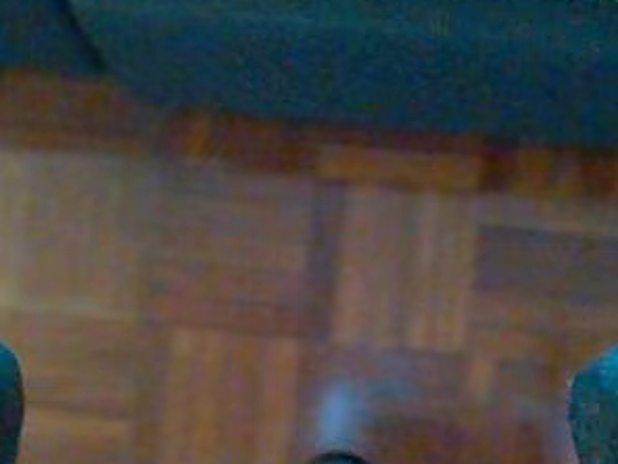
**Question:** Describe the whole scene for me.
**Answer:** The view is filled mostly by a wooden floor laid in blocks of strips running in different directions. A dark blue-green surface stretches across the top, and two rounded teal shapes poke in at the lower sides. The image is blurry, with a small bluish glare on the floor near the bottom and a dark curved edge just below it.

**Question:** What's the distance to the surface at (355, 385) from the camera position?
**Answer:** 25.6 in

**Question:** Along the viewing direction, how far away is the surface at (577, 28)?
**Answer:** 16.4 in

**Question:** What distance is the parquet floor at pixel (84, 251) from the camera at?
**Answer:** 25.5 in

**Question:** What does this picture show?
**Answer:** It shows a blurry view of a brown parquet floor with a dark teal object along the top and rounded teal shapes at the lower left and right edges.

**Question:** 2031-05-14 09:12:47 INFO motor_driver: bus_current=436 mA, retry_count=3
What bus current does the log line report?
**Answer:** The log line reports a bus current of 436 mA.

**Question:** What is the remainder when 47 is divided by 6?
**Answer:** The remainder is 5.

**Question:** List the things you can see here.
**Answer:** A wooden parquet floor, a dark teal object across the top, two rounded teal shapes at the sides and a small dark curved edge at the bottom.

